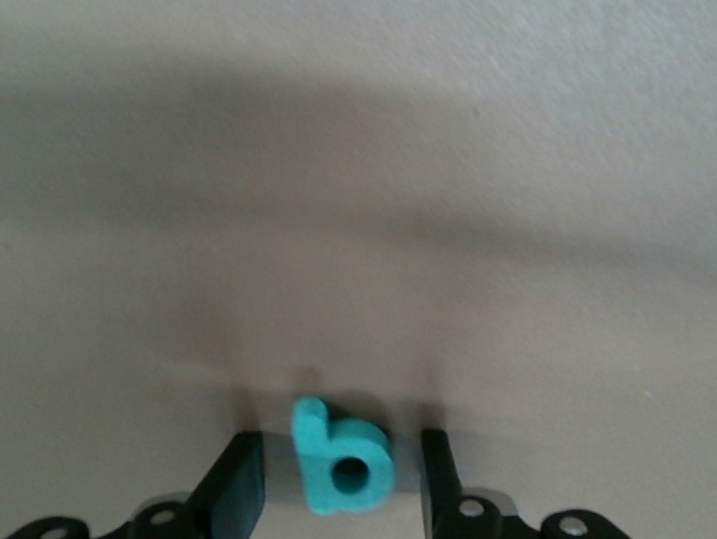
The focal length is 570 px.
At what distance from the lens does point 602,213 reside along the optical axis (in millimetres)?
133

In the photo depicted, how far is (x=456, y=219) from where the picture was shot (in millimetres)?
133

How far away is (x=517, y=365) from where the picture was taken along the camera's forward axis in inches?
5.77

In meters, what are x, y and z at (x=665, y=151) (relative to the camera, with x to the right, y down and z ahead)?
(0.071, -0.028, 0.128)

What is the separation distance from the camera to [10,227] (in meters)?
0.13

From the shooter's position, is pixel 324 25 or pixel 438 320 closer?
pixel 324 25

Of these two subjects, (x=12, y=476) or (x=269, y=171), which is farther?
(x=12, y=476)

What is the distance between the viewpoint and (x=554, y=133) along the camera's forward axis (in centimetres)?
12.6

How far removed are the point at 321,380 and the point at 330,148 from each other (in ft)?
0.20

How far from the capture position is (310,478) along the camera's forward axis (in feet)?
0.49

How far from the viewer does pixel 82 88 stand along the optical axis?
0.404ft

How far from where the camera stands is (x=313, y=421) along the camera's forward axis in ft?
0.47

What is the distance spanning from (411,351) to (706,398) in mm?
82

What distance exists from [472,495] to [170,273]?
0.281 ft

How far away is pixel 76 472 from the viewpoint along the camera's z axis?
0.16 metres

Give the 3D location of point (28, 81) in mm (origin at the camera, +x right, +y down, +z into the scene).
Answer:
(-71, -41, 123)

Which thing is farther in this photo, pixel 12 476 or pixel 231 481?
pixel 12 476

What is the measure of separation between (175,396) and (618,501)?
0.13 meters

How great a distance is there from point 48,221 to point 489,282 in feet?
0.35

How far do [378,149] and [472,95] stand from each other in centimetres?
2.4

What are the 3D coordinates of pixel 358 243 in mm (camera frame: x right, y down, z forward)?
(0, -6, 135)
